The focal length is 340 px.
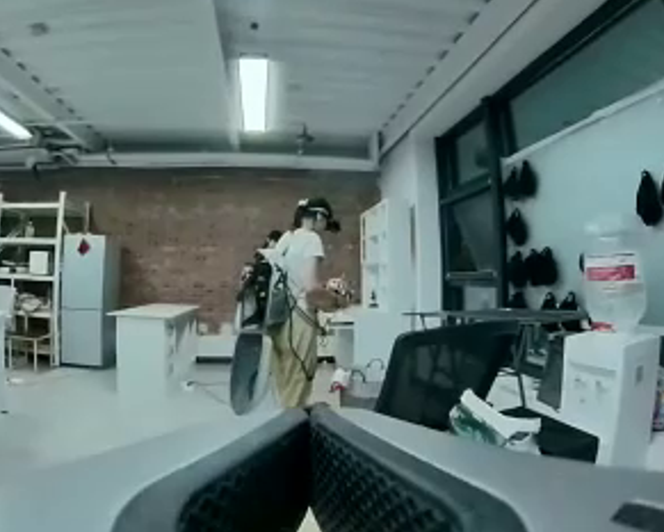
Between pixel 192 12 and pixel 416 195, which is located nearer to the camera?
pixel 192 12

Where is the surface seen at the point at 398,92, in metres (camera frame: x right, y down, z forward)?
(0.791, -2.014, 3.718)

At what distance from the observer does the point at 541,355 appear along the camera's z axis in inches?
111.22

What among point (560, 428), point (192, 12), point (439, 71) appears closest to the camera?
point (560, 428)

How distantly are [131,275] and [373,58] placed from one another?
4.461 m

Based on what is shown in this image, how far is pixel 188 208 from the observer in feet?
16.247

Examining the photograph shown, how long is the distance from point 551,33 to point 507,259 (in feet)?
6.479

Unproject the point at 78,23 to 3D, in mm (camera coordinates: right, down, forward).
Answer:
(-2130, -2036, 2091)

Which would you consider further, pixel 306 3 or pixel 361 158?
pixel 361 158

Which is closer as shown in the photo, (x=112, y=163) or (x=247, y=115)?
(x=247, y=115)

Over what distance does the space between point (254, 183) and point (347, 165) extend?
1.464 metres

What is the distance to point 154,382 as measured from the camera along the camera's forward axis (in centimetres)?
327.7

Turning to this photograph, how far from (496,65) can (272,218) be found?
11.912ft

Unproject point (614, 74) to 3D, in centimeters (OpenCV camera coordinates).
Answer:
(198.1, -128.4, 182.3)

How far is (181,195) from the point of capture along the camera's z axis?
16.195 feet

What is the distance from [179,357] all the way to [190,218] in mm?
2174

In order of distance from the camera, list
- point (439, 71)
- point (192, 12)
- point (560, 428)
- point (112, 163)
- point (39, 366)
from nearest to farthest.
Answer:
point (560, 428) → point (192, 12) → point (439, 71) → point (39, 366) → point (112, 163)

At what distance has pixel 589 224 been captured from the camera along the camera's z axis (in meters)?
1.477

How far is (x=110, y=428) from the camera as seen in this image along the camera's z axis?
8.105 feet

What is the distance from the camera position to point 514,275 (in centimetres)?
301.8

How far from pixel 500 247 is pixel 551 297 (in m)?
0.710

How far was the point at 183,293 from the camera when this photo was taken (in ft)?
16.141

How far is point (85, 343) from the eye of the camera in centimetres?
397.1
